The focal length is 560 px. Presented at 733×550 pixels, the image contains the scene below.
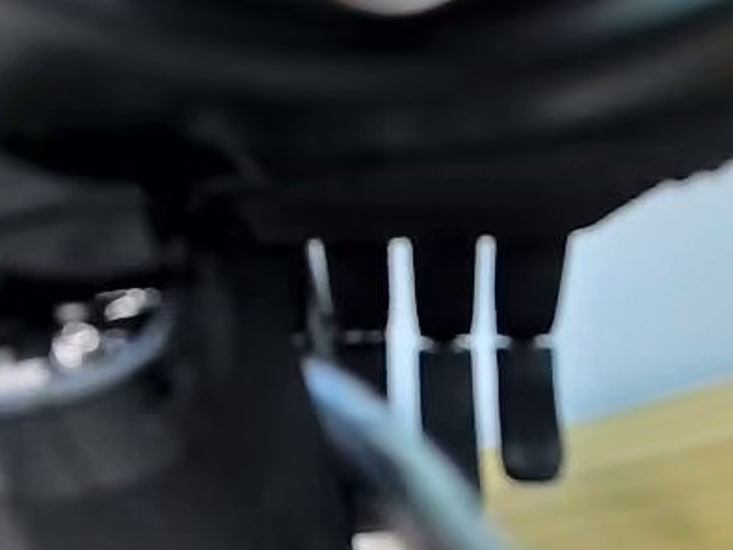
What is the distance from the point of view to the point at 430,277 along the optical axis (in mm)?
118

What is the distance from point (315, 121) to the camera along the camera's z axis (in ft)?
0.16

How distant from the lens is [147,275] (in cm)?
5.6

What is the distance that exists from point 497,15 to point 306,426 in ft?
0.15

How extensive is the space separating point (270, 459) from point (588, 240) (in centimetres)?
24.8

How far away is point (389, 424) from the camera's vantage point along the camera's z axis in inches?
3.92

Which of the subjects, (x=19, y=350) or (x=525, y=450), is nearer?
(x=19, y=350)

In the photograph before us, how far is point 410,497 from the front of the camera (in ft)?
0.29

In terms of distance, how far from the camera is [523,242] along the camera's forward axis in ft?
0.35

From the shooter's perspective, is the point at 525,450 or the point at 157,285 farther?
the point at 525,450

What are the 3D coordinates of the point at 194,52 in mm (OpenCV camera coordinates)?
(-13, -17, 47)

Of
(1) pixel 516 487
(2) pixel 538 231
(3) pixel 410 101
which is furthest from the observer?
(1) pixel 516 487

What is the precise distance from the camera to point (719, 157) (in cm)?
5.4

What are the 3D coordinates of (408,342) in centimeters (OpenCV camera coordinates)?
(1.4, 2.2, 18.1)

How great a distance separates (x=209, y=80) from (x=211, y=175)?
0.034 ft

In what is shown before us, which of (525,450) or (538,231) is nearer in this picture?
(538,231)

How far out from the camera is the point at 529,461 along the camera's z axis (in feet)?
0.38

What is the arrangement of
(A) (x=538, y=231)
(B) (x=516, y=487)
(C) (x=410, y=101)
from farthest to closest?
(B) (x=516, y=487)
(A) (x=538, y=231)
(C) (x=410, y=101)

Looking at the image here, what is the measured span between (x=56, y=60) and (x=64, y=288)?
0.02m

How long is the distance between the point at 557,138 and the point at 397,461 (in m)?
0.06

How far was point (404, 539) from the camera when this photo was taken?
0.09 m

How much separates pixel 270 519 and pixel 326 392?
38 mm

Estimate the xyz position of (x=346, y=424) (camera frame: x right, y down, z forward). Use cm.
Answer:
(-0.3, 2.6, 9.5)
